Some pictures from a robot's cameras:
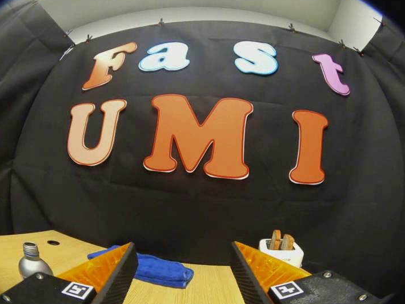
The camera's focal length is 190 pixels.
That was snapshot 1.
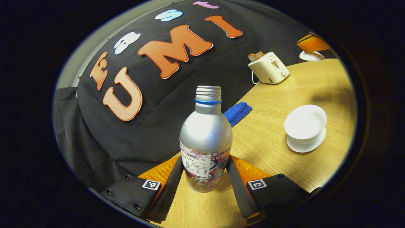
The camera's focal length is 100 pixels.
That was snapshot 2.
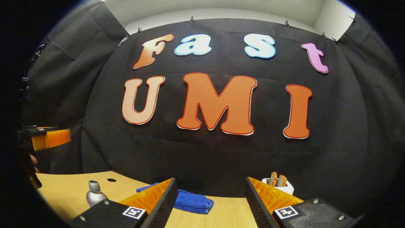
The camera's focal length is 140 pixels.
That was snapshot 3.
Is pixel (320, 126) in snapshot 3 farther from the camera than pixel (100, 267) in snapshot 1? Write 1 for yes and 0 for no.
1
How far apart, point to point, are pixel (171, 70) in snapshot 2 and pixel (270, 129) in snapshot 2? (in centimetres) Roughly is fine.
41 centimetres
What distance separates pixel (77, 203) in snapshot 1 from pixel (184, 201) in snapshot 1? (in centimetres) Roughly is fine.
48 centimetres
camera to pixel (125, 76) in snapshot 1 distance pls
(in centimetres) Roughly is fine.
70 centimetres
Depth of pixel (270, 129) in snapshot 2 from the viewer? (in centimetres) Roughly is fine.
19 centimetres
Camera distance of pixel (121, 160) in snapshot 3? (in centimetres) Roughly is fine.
68 centimetres
